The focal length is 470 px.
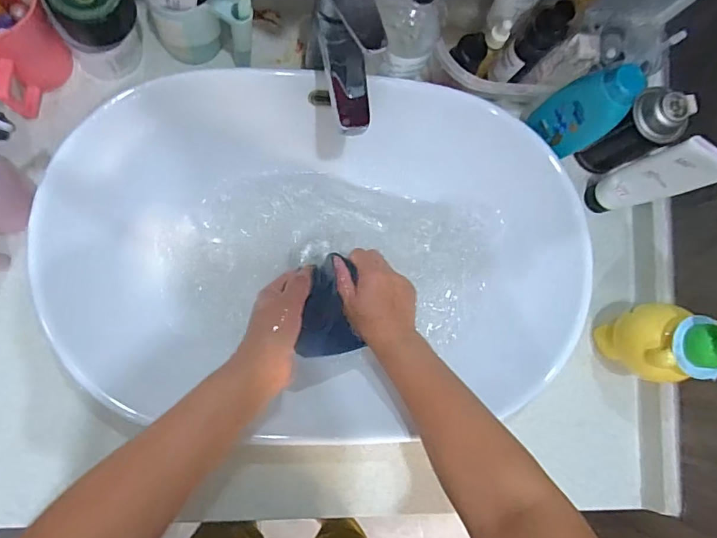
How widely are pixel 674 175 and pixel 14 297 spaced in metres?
0.70

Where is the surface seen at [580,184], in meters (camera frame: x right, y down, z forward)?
(0.280, -0.107, 0.619)

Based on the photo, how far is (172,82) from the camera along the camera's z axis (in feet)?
1.60

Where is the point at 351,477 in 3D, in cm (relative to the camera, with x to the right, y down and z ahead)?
(-0.9, 23.2, 51.5)

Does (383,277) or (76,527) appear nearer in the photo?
(76,527)

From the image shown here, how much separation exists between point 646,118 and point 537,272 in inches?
7.66

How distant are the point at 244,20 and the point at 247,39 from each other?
0.03 m

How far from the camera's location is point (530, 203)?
569mm

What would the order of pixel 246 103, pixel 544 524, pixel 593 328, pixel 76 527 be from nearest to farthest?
1. pixel 76 527
2. pixel 544 524
3. pixel 246 103
4. pixel 593 328

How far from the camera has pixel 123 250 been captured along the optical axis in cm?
49.7

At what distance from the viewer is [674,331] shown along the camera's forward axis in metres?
0.49

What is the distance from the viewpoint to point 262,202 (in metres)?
0.58

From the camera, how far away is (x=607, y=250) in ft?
2.06

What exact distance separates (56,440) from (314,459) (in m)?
0.27

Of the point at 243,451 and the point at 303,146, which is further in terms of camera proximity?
the point at 303,146

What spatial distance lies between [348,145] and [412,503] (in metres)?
0.43

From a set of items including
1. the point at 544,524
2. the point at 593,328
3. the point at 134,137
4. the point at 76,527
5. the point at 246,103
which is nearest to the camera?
the point at 76,527

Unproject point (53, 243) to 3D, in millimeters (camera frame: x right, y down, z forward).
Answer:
(-300, -25, 436)

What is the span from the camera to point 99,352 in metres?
0.46

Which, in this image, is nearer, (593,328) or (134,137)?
(134,137)

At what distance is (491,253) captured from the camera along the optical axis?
59.5cm

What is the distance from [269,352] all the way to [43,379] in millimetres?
273

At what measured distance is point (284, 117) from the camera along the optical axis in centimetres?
56.1
